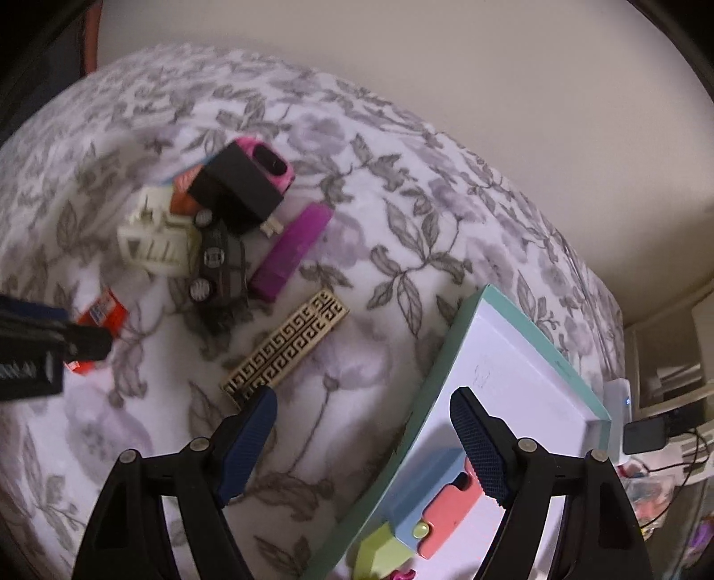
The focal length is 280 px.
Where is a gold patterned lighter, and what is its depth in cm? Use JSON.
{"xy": [285, 348], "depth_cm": 13.3}
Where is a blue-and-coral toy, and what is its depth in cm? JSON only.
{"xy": [446, 504], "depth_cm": 11.8}
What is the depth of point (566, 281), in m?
0.28
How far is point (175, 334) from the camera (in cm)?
12.8
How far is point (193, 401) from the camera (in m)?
0.12
